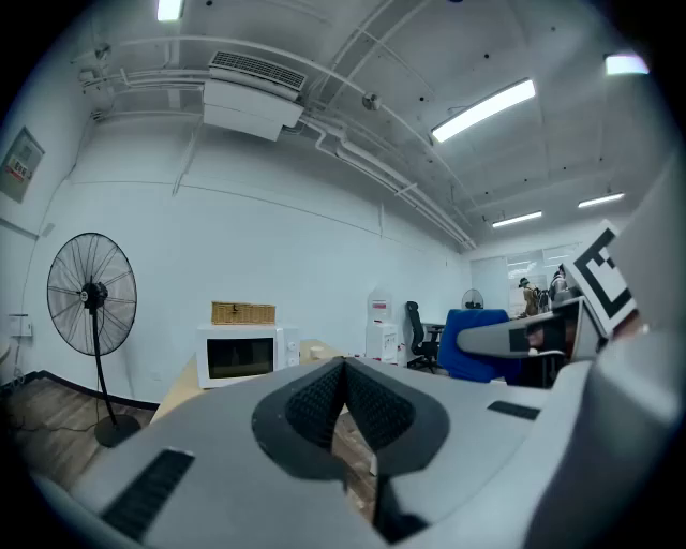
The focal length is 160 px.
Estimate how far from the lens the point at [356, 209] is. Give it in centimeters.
The point at [356, 209] sits about 234 cm away.
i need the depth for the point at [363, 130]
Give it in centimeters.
183 cm or so.
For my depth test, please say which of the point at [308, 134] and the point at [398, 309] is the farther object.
The point at [398, 309] is the more distant one.
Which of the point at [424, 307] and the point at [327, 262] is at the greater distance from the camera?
The point at [424, 307] is further away.
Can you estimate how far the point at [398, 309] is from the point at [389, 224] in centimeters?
Around 147 cm.
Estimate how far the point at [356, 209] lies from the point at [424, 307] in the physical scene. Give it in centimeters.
Best guess: 228 cm.
